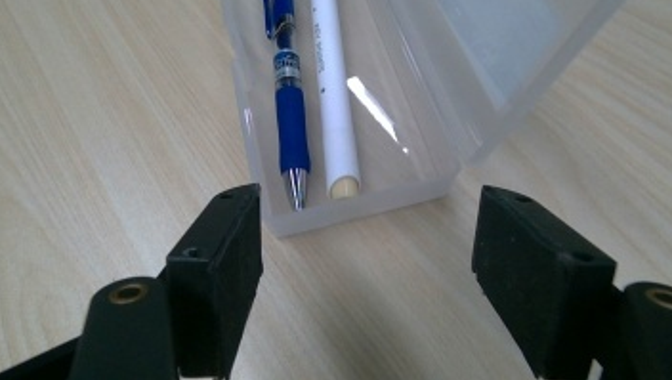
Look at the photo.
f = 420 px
What's the distance from my viewpoint to the pencil case at (354, 98)? A rough figure will do.
18 centimetres

So how far away from us is the white pen at (331, 69) in this picture? A rough figure will do.
17 centimetres

Looking at this photo, would you say the point at (167, 115) is nearer to the camera than the point at (587, 216)? (Y/N)
N

Depth to the blue pen at (289, 88), please. A rough figure will do.
17 centimetres

Tell me the depth offset from the point at (176, 182) to the point at (203, 29). A rough figure will do.
4 centimetres

So how far is the pencil case at (354, 98) from the blue pen at (289, 88)? A rough figure will do.
3 centimetres

How far into the scene is the point at (390, 71), counting from the camera? A rough figure will do.
19 centimetres

Need depth of the point at (655, 48) from the camera. A rough figure will do.
19 centimetres

